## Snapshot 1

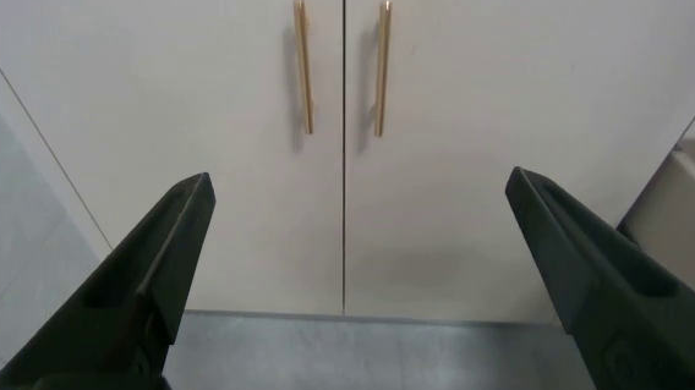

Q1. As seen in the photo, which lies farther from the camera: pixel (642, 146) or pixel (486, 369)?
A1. pixel (486, 369)

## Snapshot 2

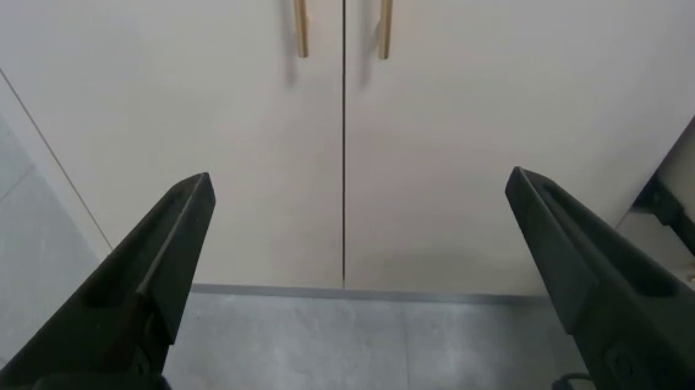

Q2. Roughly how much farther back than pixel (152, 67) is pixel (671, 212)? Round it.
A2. about 0.11 meters

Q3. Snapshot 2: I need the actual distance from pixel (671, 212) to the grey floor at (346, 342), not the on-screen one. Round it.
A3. about 0.52 meters

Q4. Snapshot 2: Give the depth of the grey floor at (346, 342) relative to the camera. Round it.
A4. about 0.72 meters

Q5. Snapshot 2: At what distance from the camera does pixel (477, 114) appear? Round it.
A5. about 0.44 meters

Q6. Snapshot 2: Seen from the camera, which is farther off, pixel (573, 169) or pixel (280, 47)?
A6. pixel (573, 169)

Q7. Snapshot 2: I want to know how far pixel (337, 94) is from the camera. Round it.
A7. about 0.43 meters

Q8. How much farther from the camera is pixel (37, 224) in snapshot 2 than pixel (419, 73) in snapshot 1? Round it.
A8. 0.12 meters

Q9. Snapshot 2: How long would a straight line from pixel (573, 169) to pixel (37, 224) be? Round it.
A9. about 0.70 meters

